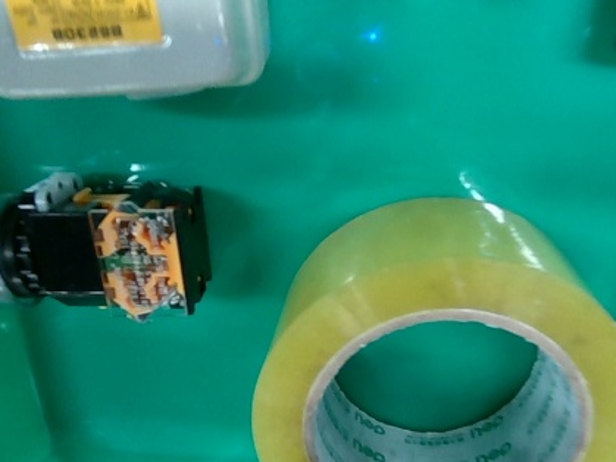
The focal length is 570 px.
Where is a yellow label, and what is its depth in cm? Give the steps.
Pixel: (106, 22)
Edges: (8, 10), (156, 3)
Span in the image = √((156 − 8)² + (10 − 3)²) = 148 px
True span ≈ 3.0 cm
Depth = focal length × true span ÷ span in the image = 570 × 3.0 ÷ 148 = 11.6 cm
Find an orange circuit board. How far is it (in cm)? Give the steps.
Pixel: (143, 258)
Edges: (123, 194), (156, 310)
Span in the image = √((156 − 123)² + (310 − 194)²) = 121 px
True span ≈ 3.4 cm
Depth = focal length × true span ÷ span in the image = 570 × 3.4 ÷ 121 = 16.0 cm
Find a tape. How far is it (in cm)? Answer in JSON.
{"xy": [453, 384], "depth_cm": 21.3}
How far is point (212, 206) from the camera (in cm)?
18.2
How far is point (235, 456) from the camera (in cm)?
23.1
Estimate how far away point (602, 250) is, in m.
0.19
